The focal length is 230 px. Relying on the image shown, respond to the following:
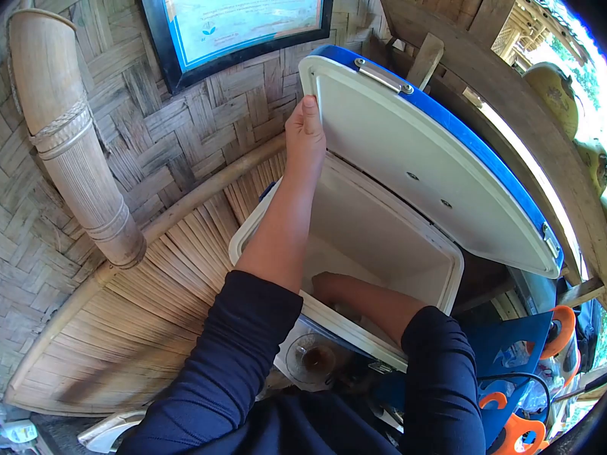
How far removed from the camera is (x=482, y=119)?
41.6cm

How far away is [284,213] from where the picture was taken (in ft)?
0.863

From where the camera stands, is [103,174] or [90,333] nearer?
[103,174]

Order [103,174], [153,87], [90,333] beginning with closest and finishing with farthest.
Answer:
[103,174], [153,87], [90,333]

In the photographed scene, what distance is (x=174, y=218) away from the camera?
0.390 meters

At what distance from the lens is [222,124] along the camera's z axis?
373mm

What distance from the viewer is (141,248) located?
1.030ft

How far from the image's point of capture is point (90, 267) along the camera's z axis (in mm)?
300

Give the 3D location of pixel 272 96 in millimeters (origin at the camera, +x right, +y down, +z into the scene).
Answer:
(-57, -262, 410)

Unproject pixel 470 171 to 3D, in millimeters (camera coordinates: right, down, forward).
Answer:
(142, -48, 156)

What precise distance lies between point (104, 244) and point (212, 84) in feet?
0.969

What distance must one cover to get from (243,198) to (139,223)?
23.9 centimetres

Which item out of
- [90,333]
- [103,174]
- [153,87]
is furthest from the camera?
[90,333]

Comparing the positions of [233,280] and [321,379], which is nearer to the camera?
[233,280]

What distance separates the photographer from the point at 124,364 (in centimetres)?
49.9

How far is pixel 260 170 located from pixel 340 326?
37.5 cm

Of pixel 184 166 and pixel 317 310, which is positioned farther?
pixel 184 166

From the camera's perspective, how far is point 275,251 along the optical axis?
25.7 centimetres

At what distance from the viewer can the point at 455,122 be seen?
14.0cm

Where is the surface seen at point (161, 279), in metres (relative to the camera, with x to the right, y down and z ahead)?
(-0.330, 0.121, 0.461)

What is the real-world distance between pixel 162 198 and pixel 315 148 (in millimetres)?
294

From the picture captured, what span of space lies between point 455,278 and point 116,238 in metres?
0.561

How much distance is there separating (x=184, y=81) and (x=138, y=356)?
0.788 m
